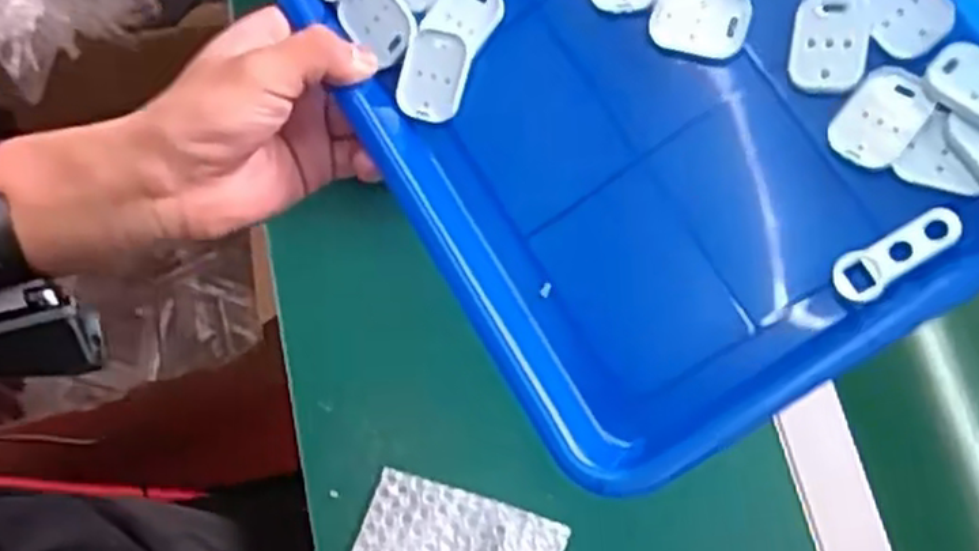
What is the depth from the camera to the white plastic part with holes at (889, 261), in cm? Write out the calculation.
Edge pixels: (834, 291), (962, 222)
True size parallel to the image plane ~ 5.6 cm
Apparent size = sqrt((962 - 834)**2 + (291 - 222)**2) = 145 px
Focal length ~ 950 px
Depth = focal length * true size / apparent size = 950 * 5.6 / 145 = 36.7 cm
